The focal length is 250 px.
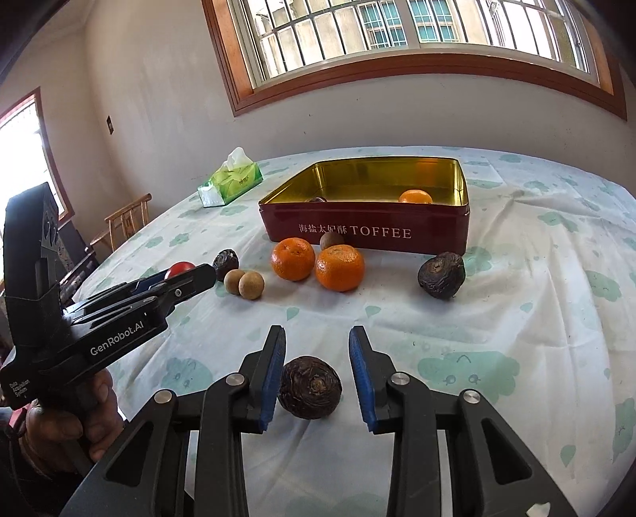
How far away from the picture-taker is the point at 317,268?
0.205 meters

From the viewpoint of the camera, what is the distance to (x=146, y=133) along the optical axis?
4.135ft

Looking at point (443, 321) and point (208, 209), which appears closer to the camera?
point (443, 321)

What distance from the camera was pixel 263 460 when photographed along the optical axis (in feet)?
0.354

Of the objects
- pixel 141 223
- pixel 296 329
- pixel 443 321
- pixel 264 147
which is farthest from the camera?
pixel 141 223

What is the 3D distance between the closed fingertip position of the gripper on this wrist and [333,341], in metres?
0.042

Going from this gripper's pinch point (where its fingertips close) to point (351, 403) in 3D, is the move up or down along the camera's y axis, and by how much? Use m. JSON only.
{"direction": "down", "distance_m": 0.042}

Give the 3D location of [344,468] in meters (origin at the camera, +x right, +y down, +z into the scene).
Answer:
(0.014, 0.104, 0.098)

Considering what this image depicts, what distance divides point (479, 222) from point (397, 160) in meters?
0.163

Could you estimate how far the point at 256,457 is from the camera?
0.110 m

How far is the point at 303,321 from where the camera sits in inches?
7.45

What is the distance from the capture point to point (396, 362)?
0.467ft

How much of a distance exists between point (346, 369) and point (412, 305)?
70 millimetres

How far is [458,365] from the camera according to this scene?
0.414 ft

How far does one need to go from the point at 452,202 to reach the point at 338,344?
25.1cm

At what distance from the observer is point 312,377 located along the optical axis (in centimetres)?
10.9

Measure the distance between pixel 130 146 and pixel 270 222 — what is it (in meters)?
2.245

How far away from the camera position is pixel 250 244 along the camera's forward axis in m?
0.310

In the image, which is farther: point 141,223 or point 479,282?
point 141,223

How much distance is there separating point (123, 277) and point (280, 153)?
2.553 feet

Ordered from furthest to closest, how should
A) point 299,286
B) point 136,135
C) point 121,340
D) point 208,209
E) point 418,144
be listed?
point 136,135, point 418,144, point 208,209, point 299,286, point 121,340

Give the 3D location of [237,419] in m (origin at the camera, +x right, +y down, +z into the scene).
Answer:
(-0.025, 0.047, 0.064)

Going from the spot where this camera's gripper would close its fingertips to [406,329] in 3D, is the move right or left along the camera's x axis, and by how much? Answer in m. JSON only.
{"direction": "right", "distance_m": 0.061}

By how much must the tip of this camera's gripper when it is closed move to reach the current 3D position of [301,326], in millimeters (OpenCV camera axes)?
(-13, 7, 57)

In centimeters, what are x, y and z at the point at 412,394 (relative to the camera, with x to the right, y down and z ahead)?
(3.1, 4.0, 6.8)

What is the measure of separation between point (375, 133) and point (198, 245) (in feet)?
2.120

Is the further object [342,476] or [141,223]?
[141,223]
